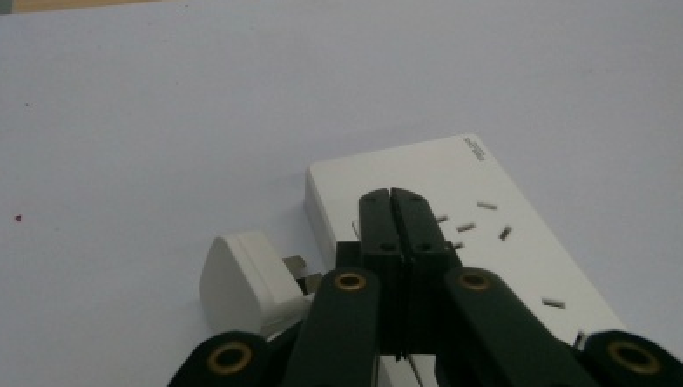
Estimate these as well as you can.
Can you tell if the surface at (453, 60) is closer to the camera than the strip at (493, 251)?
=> no
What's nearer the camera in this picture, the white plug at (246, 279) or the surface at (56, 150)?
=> the white plug at (246, 279)
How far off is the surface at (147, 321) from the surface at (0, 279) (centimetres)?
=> 6.1 cm
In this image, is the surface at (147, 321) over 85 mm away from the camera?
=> yes
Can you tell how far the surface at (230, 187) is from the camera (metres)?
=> 0.182 m
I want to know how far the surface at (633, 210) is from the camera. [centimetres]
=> 19.1 cm
